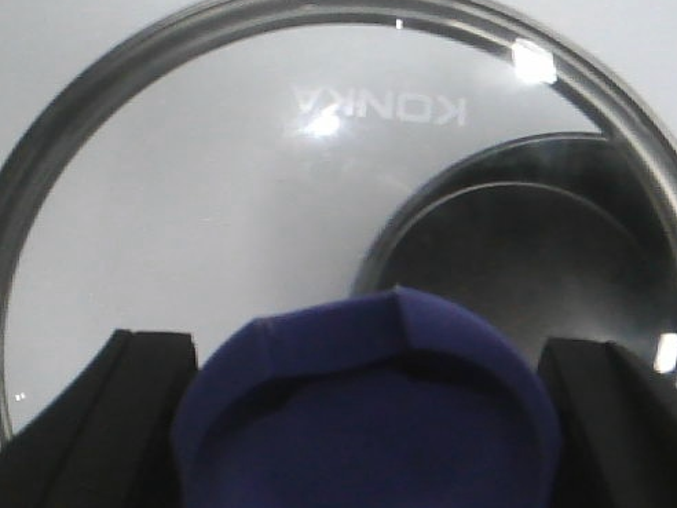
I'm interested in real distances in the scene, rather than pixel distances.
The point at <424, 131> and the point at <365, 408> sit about 24.2 centimetres from each other.
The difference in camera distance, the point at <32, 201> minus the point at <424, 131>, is -15.2 centimetres.
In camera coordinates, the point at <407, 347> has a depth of 8.7 centimetres.
